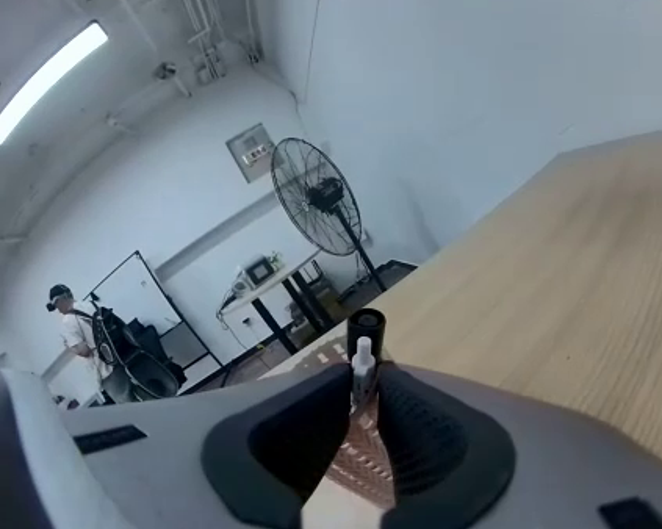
What depth would a depth sensor at the camera report for the spot at (249, 124), in meters? Round it.
2.4

Is it the case that the spot at (190, 138) lies farther from the camera than the spot at (515, 298)? Reply YES or NO.
YES

The spot at (193, 367) closer than 1.3 meters to the lens? Reply YES or NO.
NO

From this vantage point, how far off is the spot at (445, 351), in meters? Round it.
0.2

Pick the farther one: the spot at (395, 357) or the spot at (151, 313).
spot at (151, 313)

